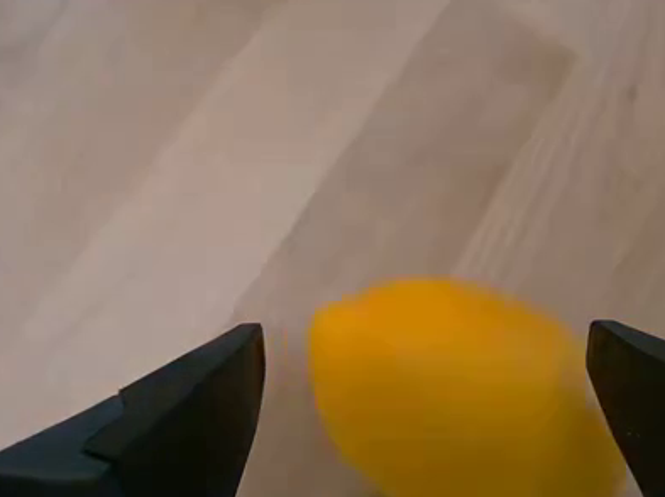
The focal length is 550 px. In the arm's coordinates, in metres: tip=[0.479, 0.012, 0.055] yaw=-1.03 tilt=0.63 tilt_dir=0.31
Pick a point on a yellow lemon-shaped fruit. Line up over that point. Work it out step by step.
Yellow lemon-shaped fruit: at (462, 406)
Where the gripper would land: (418, 357)
Error right in the picture ≈ 0.008 m
Error up in the picture ≈ -0.010 m
Picture right, in the arm's axes = (cos(yaw), sin(yaw)) = (cos(-1.03), sin(-1.03)) = (0.515, -0.857)
Picture up, in the arm's axes = (-sin(yaw), cos(yaw)) = (0.857, 0.515)
Move = error right · picture right + error up · picture up = 0.008 · (0.515, -0.857) + (-0.010) · (0.857, 0.515) = (-0.004, -0.012) m
Target = tip + move = (0.479, 0.012) + (-0.004, -0.012) = (0.475, 0.000) m
Length of the move = √((-0.004)² + (-0.012)²) = 0.013 m
Lined up before moving (within 0.02 m)? 0.013 < 0.02, so yes
